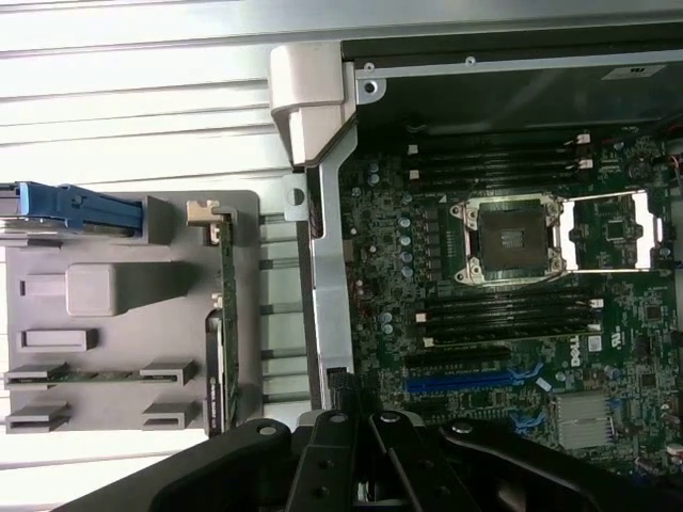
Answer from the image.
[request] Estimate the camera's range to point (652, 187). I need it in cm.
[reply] Roughly 35.5 centimeters.
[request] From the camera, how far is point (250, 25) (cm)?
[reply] It's roughly 36.3 centimeters from the lens.
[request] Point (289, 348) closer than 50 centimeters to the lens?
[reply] yes
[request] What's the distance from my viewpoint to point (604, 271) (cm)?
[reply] About 35.3 centimeters.
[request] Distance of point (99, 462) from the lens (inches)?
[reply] Around 14.5 inches.
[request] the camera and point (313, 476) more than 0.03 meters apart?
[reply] yes
